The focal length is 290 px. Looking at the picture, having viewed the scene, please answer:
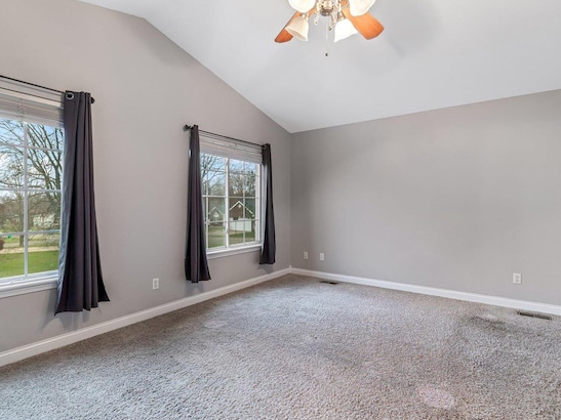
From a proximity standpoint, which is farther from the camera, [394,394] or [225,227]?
[225,227]

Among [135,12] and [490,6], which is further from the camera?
[135,12]

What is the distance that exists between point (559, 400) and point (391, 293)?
218 cm

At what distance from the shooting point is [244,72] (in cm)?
365

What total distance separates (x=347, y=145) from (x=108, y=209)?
329 centimetres

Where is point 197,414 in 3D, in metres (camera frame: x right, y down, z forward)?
(-0.47, 1.16, 1.68)

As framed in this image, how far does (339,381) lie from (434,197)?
2787 millimetres

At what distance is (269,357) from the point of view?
7.54 ft

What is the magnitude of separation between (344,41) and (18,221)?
10.9ft

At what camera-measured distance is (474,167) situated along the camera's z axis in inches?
138

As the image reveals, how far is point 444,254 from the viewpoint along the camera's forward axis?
370 centimetres

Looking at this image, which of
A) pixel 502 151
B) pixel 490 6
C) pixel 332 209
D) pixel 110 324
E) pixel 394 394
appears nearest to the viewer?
pixel 394 394

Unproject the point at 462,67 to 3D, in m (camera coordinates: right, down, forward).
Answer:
(1.91, -1.50, 2.97)

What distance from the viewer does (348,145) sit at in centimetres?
445

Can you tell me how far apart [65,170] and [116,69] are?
1.12m

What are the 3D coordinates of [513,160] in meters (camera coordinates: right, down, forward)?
(2.72, -0.58, 3.27)

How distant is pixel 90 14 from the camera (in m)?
2.66

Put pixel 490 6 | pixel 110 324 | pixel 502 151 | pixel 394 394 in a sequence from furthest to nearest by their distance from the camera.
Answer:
pixel 502 151 → pixel 110 324 → pixel 490 6 → pixel 394 394

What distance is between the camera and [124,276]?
2926 millimetres

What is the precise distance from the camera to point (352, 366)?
2.14 metres

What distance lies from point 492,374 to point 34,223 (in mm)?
3714

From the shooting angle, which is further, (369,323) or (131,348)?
(369,323)

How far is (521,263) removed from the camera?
10.6 feet
